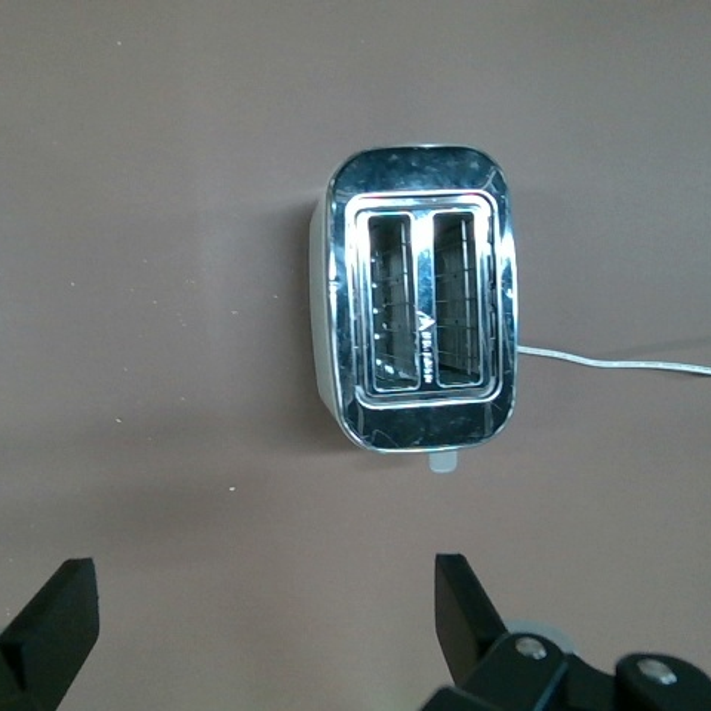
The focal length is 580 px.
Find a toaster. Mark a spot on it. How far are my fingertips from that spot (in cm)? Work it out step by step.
Where the fingertips would meet: at (266, 566), depth ~ 16.4 cm
Toaster: at (414, 299), depth ~ 45.7 cm
Ahead = object depth - fingertip depth = 45.7 - 16.4 = 29.3 cm
Right of the fingertips ~ 9.8 cm
Down from the fingertips ~ -10.6 cm
Distance = sqrt(ahead**2 + right**2 + down**2) = sqrt(29.3**2 + 9.8**2 + (-10.6)**2) = 32.7 cm
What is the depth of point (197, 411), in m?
0.628
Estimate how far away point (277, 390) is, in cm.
63.3
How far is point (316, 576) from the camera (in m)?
0.651
